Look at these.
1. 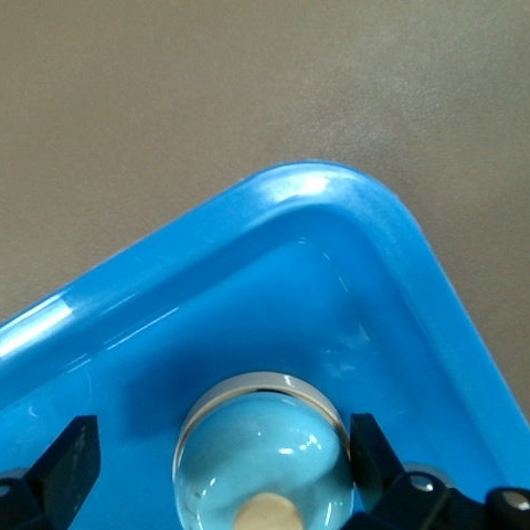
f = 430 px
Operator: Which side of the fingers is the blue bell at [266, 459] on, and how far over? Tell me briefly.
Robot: That's 0.015 m right.
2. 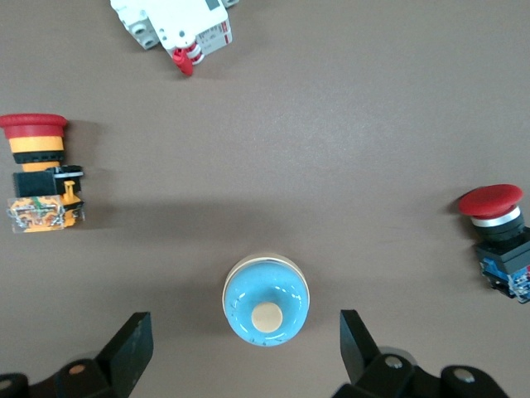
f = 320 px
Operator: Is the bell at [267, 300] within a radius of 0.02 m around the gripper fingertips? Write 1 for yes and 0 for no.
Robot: 0
